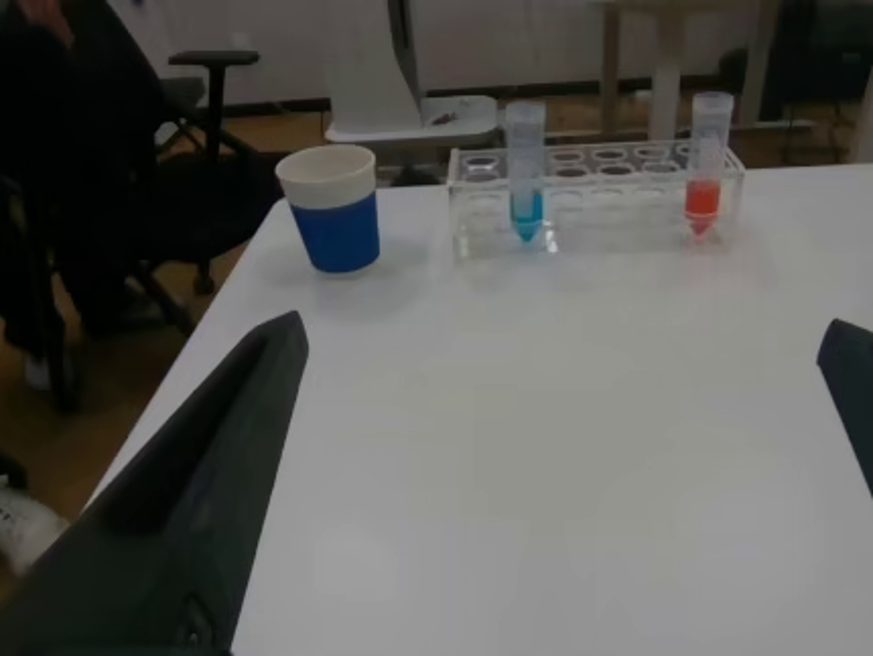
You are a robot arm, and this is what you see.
Give your best guess for how wide the cup at column 329, row 232 is.
[A] 19.4 cm [B] 11.0 cm [C] 6.3 cm [D] 3.6 cm
=> C
Looking at this picture, how long is the cup at column 329, row 232?
[A] 6.0 cm [B] 10.5 cm
=> B
